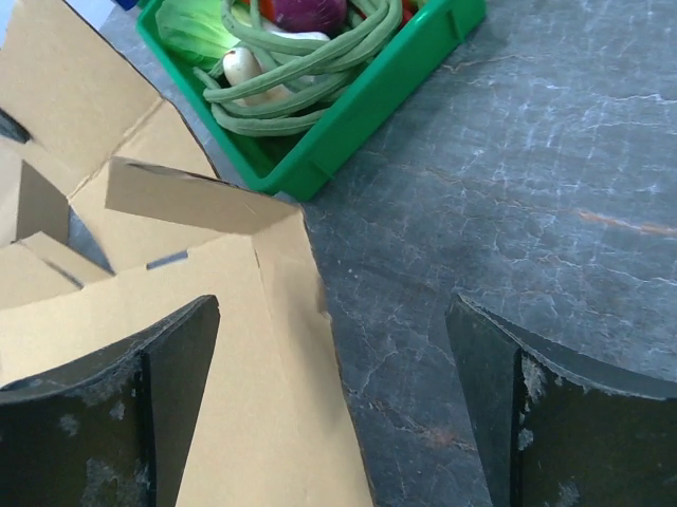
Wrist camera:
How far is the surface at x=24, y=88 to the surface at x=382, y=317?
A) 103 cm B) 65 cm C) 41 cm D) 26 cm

D

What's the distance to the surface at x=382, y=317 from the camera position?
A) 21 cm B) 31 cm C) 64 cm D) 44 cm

B

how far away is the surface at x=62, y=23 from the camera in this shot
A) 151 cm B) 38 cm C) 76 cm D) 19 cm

D

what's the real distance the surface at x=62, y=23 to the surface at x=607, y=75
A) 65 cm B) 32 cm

B

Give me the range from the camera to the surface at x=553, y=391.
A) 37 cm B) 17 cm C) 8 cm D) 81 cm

C

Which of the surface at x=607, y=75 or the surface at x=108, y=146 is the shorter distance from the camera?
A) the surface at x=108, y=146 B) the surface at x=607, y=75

A

